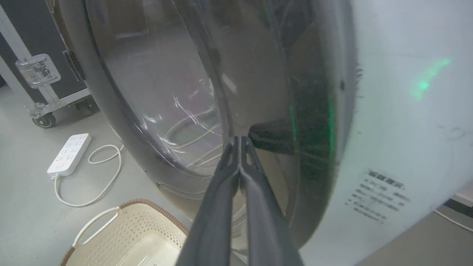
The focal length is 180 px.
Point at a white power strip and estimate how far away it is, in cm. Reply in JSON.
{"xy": [63, 166], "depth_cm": 72.3}
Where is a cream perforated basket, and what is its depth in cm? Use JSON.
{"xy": [140, 238], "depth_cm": 52.7}
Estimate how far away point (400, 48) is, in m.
0.08
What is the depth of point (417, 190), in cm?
10.6
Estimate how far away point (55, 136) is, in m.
0.92
